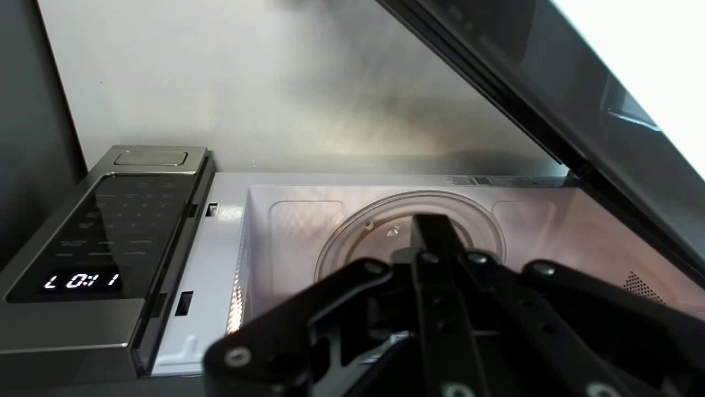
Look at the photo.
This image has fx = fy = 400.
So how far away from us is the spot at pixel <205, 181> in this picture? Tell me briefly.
From the viewpoint of this photo, the spot at pixel <205, 181> is 43.1 cm away.
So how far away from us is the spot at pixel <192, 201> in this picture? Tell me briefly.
From the viewpoint of this photo, the spot at pixel <192, 201> is 37.8 cm away.
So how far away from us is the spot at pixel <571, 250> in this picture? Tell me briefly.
From the viewpoint of this photo, the spot at pixel <571, 250> is 54.3 cm away.
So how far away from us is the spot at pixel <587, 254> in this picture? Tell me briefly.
From the viewpoint of this photo, the spot at pixel <587, 254> is 51.9 cm away.
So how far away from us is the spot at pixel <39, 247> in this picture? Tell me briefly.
From the viewpoint of this photo, the spot at pixel <39, 247> is 29.3 cm away.
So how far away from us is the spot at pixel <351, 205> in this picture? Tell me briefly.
From the viewpoint of this photo, the spot at pixel <351, 205> is 48.6 cm away.
